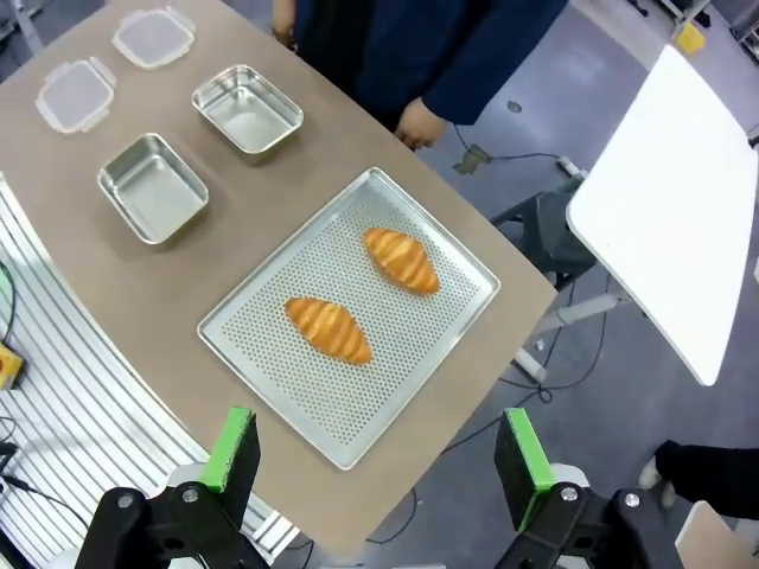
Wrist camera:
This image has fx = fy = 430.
the bread @ [325, 323] width (real): 7 centimetres.
longest extent of the bread @ [325, 323]: 13 centimetres.
distance camera to the perforated metal tray @ [338, 403]: 62 centimetres.
camera range to the bread @ [325, 323]: 60 centimetres.
